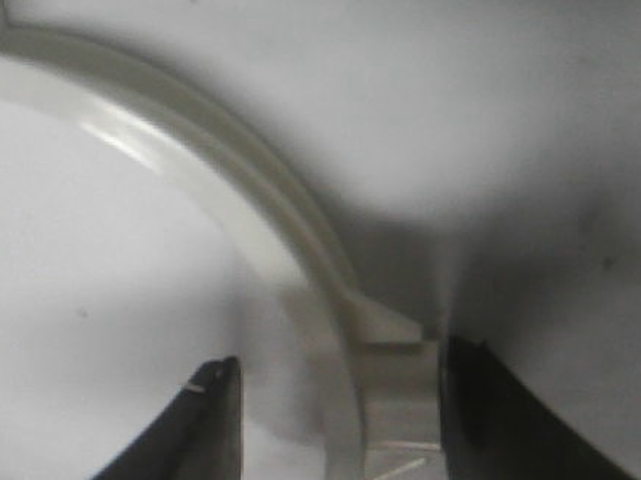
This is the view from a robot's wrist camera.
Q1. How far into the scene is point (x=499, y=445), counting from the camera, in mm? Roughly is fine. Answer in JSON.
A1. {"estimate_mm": 89}

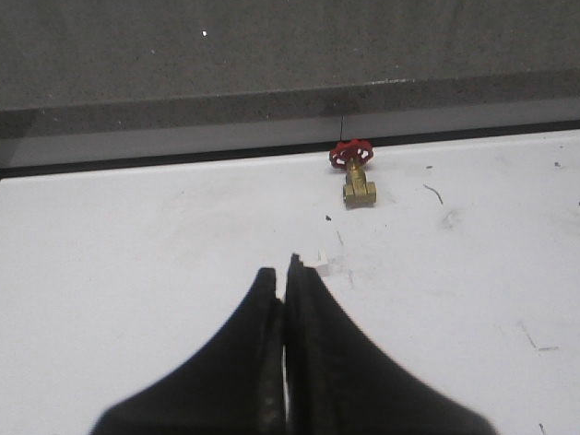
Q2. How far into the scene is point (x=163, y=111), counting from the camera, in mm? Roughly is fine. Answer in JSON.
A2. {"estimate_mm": 503}

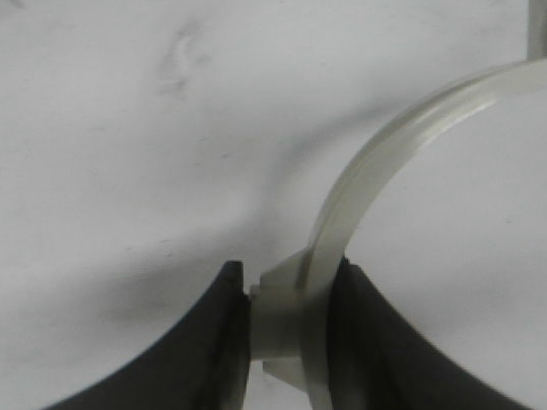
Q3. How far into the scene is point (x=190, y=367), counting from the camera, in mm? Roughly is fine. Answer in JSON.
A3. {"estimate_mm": 77}

